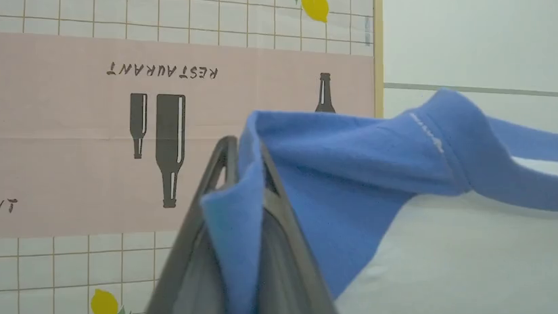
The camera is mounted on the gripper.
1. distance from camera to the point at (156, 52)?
48 centimeters.
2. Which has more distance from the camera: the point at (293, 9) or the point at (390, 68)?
The point at (390, 68).
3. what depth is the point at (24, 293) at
45 centimeters.
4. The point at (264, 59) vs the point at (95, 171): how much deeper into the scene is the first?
9 centimeters.
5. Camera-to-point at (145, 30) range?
47 centimeters.
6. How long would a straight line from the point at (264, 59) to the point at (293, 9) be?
11 centimeters.
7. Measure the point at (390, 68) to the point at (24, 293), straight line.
86 centimeters.
